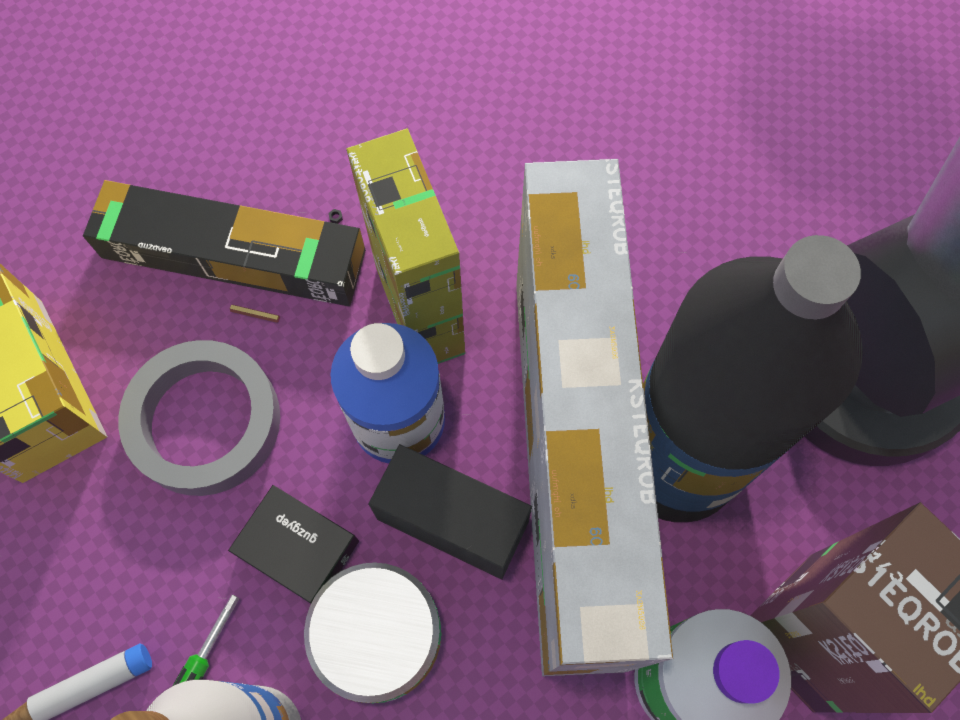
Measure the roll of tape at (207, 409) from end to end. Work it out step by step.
Physical size ≈ 10.5 cm
Edges: (144, 474), (255, 362)
Apparent size = √((255 − 144)² + (474 − 362)²) = 158 px
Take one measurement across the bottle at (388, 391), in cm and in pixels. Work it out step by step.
Physical size ≈ 6.1 cm
Edges: (339, 402), (439, 380)
Apparent size = √((439 − 339)² + (402 − 380)²) = 102 px
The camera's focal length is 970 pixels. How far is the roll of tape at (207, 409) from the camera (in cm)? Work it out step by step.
Depth = focal length × physical size / apparent size = 970 × 10.5 / 158 = 64.5 cm
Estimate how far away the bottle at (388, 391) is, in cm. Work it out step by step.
Depth = focal length × physical size / apparent size = 970 × 6.1 / 102 = 58.0 cm
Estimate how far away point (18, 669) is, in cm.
63.2
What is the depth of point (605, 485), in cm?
49.4
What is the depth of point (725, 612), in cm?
53.4
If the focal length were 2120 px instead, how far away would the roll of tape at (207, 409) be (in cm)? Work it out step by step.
Depth = focal length × physical size / apparent size = 2120 × 10.5 / 158 = 140.9 cm
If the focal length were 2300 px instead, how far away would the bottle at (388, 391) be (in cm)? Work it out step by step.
Depth = focal length × physical size / apparent size = 2300 × 6.1 / 102 = 137.5 cm
